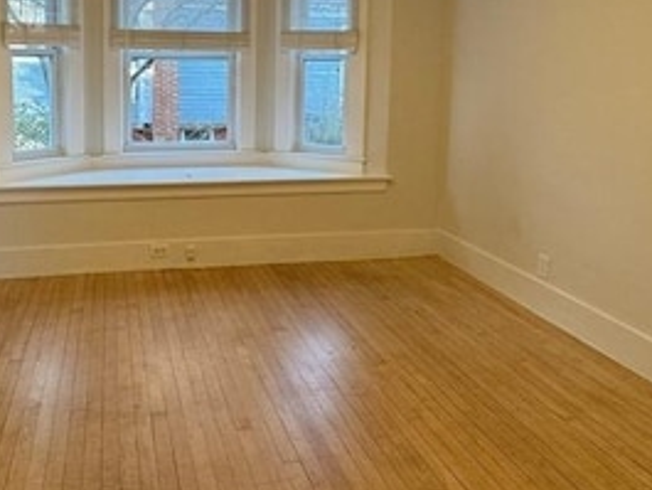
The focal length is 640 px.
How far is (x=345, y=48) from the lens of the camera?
171 inches

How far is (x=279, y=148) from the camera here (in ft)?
15.6

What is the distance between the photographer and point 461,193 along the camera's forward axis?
14.4ft

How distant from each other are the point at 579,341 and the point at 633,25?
60.1 inches

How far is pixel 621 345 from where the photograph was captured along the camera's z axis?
325 cm

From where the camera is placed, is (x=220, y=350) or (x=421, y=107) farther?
(x=421, y=107)

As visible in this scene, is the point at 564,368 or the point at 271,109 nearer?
the point at 564,368

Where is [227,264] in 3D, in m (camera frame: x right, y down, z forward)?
(-0.68, 0.10, 4.32)

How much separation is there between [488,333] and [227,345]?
4.33 ft

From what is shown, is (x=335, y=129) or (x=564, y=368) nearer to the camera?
(x=564, y=368)

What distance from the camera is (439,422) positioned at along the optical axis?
268 cm

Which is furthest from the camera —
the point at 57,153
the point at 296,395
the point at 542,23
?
the point at 57,153

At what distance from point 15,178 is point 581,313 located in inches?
130

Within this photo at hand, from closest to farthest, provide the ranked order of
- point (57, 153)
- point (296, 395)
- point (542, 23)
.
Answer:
point (296, 395), point (542, 23), point (57, 153)

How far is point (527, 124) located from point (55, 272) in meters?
2.95

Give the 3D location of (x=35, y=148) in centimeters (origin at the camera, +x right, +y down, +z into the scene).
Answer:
(-198, -65, 409)

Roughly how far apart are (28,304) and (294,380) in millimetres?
1636

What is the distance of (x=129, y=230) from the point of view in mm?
4046

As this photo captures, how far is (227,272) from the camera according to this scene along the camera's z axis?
4214 millimetres

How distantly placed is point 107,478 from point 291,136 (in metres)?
3.02

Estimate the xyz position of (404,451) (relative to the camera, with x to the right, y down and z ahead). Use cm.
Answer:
(25, 69, 248)

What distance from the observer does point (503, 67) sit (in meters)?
3.82

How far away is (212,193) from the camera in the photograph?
417cm
